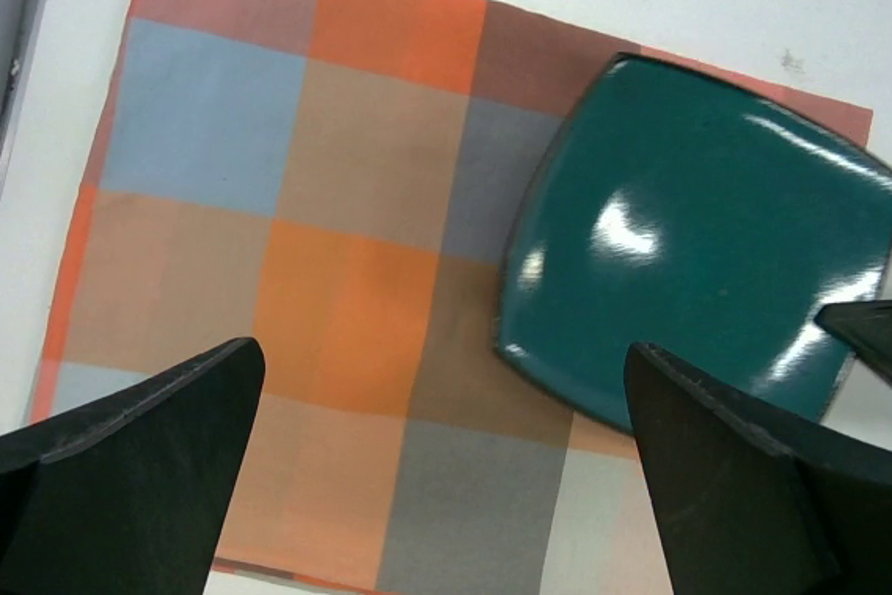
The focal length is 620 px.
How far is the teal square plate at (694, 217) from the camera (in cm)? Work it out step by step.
Physical size ≈ 15.5 cm
Opposite edges: (528, 193), (814, 316)
Size in pixels = √((814 - 528)² + (316 - 193)²) = 311 px
Depth = focal length · physical size / size in pixels = 620 · 15.5 / 311 = 30.9 cm
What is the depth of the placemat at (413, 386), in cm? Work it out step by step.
Physical size ≈ 37.5 cm
Opposite edges: (360, 591), (514, 8)
Size in pixels = √((514 - 360)² + (591 - 8)²) = 603 px
Depth = focal length · physical size / size in pixels = 620 · 37.5 / 603 = 38.6 cm
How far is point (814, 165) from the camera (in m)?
0.302
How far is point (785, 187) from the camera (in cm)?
30.4
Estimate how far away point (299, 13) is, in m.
0.379
